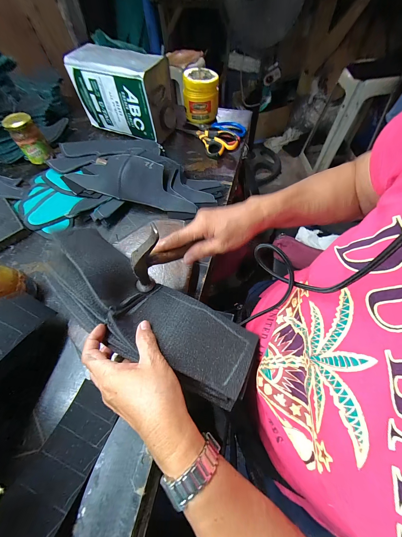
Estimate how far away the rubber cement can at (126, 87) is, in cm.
57.1
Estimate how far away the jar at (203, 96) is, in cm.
60.0
